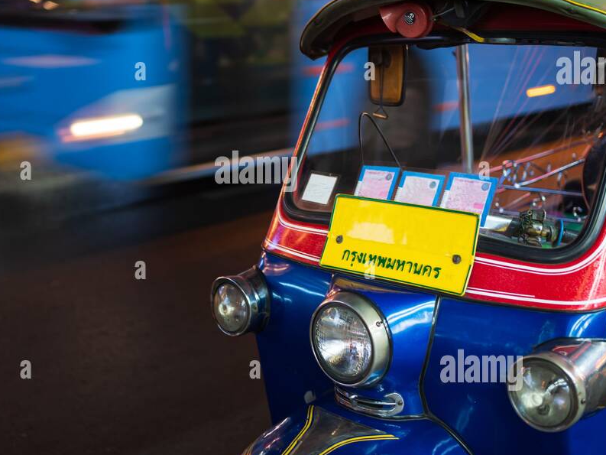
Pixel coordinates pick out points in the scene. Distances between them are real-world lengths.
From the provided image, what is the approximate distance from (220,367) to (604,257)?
2.95 m

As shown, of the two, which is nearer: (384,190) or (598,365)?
(598,365)

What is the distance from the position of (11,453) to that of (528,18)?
9.44ft

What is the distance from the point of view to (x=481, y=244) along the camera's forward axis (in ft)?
8.63

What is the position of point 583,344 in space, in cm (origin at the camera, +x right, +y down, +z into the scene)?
(67, 28, 236)

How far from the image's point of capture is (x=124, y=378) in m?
4.97

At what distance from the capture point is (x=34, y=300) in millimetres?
6067

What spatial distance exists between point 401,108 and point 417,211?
1.73 ft

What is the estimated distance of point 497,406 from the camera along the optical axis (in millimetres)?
2534

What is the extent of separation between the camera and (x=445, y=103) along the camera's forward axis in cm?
320

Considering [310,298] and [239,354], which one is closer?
[310,298]

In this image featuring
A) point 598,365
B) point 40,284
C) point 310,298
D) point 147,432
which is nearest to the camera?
point 598,365

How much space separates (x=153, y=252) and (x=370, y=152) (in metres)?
4.26

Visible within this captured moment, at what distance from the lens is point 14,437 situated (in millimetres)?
4322

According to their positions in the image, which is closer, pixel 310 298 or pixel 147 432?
pixel 310 298

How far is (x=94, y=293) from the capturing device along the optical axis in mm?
6244

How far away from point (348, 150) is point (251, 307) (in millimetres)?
616

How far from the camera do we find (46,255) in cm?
707

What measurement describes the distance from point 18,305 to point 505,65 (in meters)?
3.90

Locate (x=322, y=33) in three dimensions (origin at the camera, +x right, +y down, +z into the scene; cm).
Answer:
(6, -63, 313)

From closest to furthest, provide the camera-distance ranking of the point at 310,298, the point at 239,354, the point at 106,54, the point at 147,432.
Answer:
the point at 310,298 < the point at 147,432 < the point at 239,354 < the point at 106,54

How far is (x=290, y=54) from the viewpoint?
30.1 ft

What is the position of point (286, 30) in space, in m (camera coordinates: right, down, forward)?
(-0.15, -1.85, 9.02)
